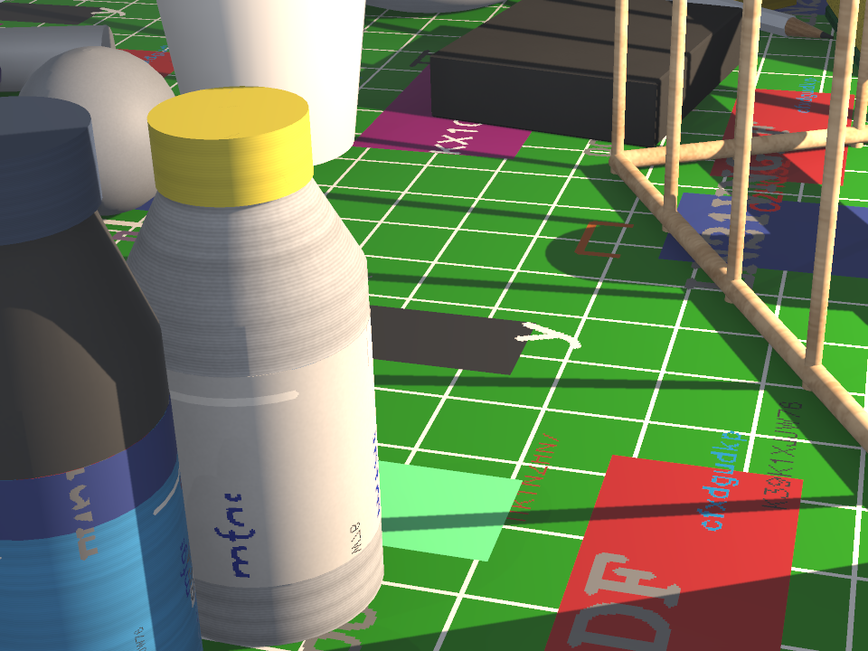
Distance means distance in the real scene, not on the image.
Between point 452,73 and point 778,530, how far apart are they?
11.40 inches

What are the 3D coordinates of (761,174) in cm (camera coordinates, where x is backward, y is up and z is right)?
(-52.3, 5.4, 11.6)

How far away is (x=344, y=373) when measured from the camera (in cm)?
28.4

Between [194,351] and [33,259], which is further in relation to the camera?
[194,351]

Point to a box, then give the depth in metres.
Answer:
(572, 67), 0.555 metres

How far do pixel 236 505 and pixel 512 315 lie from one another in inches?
6.38

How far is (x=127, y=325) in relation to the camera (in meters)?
0.232

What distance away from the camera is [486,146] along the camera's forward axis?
1.823ft

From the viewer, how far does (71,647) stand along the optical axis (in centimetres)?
24.3

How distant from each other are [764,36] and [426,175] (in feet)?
0.727

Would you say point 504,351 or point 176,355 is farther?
point 504,351

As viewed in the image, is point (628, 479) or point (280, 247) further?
point (628, 479)

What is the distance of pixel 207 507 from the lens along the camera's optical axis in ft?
0.945

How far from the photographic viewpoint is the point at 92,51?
0.484 meters

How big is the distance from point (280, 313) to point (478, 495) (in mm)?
97

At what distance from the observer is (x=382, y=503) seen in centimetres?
34.7

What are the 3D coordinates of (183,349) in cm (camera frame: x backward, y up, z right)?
(-27.2, -0.4, -4.6)

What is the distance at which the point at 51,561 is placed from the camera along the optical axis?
23.5 cm
